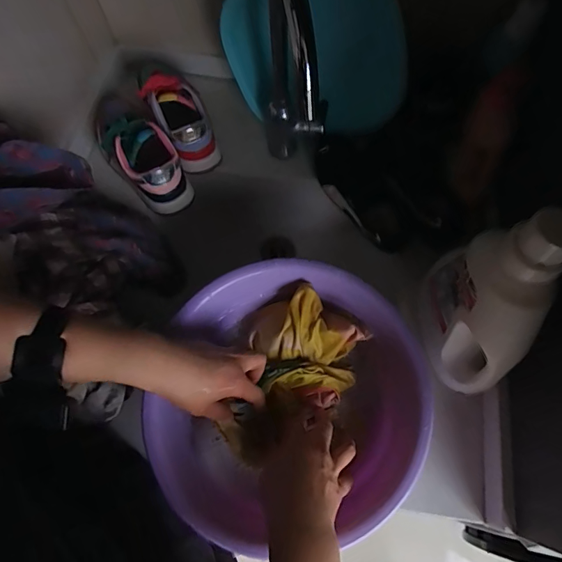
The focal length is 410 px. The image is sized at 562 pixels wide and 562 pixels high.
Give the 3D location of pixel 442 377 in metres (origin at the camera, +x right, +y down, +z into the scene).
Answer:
(0.221, 0.132, 0.553)

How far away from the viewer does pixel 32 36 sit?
0.64m

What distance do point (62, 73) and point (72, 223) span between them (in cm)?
35.0

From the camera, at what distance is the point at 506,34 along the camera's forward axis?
1.872 feet

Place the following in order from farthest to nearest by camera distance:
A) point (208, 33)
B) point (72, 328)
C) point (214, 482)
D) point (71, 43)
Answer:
point (208, 33), point (71, 43), point (214, 482), point (72, 328)

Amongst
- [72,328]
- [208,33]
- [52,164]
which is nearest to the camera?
[72,328]

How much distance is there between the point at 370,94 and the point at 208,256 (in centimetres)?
41.2

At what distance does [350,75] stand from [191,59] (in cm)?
31.5

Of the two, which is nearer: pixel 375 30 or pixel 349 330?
pixel 349 330

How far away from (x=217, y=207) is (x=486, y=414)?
54.8cm

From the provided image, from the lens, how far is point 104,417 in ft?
1.87

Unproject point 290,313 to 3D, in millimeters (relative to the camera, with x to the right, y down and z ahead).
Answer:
(12, 41, 537)

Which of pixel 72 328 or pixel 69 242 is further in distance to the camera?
pixel 69 242

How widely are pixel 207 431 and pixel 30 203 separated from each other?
345mm

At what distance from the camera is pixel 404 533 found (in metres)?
1.16

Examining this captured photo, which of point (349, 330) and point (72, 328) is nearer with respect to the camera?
point (72, 328)

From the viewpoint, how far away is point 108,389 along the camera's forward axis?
56.1 centimetres

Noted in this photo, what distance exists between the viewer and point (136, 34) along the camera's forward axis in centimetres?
74.6

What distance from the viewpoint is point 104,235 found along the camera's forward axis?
0.54 metres

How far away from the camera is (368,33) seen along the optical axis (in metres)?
0.57

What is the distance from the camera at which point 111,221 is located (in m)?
0.57

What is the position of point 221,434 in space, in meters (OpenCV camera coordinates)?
(-0.073, 0.192, 0.526)

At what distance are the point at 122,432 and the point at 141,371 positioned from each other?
0.23m
